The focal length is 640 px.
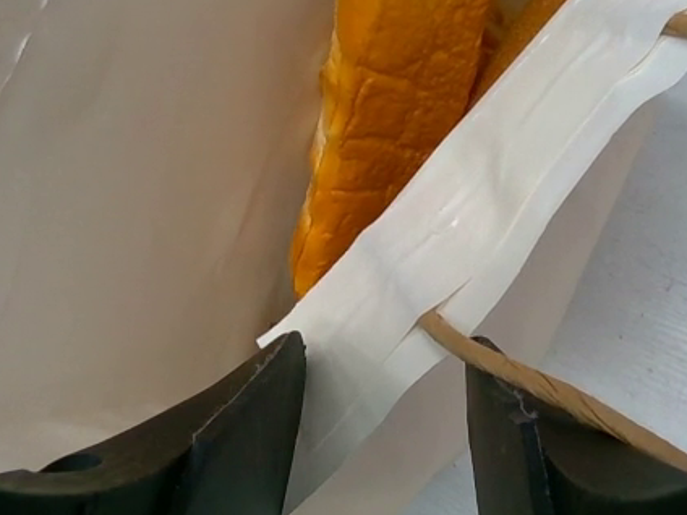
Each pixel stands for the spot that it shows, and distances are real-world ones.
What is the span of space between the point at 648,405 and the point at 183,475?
12.84 inches

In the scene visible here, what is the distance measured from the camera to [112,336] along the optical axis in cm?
23.0

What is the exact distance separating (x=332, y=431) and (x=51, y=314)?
0.371 ft

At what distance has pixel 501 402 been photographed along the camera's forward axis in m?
0.099

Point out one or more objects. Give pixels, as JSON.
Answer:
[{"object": "paper bag", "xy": [55, 125]}]

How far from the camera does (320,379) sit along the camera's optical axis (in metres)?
0.142

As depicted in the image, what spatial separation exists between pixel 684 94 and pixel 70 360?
1.148 feet

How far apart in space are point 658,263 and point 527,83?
10.51 inches

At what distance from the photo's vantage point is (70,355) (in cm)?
22.1

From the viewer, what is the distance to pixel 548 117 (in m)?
0.123

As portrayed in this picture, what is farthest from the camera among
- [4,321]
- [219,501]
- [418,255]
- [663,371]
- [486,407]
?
[663,371]

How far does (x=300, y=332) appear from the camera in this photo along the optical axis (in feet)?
0.495

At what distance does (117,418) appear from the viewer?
23.9 cm

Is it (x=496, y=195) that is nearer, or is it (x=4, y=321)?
(x=496, y=195)

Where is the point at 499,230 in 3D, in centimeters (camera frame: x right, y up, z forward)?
(3.2, 0.5, 12.5)

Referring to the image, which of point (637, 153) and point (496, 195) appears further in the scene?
point (637, 153)

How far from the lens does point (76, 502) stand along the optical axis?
0.052 m

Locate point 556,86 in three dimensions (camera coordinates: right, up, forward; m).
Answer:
(0.042, 0.034, 0.123)
